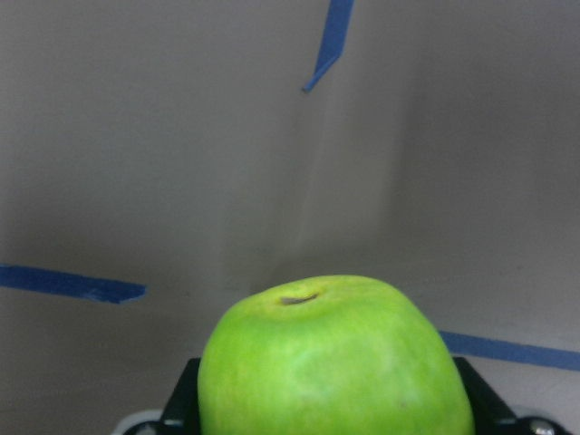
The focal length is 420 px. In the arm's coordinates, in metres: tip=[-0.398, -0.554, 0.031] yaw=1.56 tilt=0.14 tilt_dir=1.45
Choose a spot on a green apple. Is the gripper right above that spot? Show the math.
Green apple: at (321, 355)
Where the gripper would land: (310, 336)
Gap right in the image ≈ -0.008 m (as if seen from straight overhead; perspective puts the point's pixel right of the landing spot)
Gap up in the image ≈ 0.019 m (as if seen from straight overhead; perspective puts the point's pixel below the landing spot)
Image right, in the arm's axes = (cos(yaw), sin(yaw)) = (cos(1.56), sin(1.56)) = (0.011, 1.000)
Image up, in the arm's axes = (-sin(yaw), cos(yaw)) = (-1.000, 0.011)
Move = gap right × image right + gap up × image up = -0.008 × (0.011, 1.000) + 0.019 × (-1.000, 0.011) = (-0.019, -0.008) m
Target = tip + move = (-0.398, -0.554) + (-0.019, -0.008) = (-0.417, -0.562) m
Distance to move = √((-0.019)² + (-0.008)²) = 0.021 m
Lined up (within 0.02 m)? 0.021 ≥ 0.02, so no
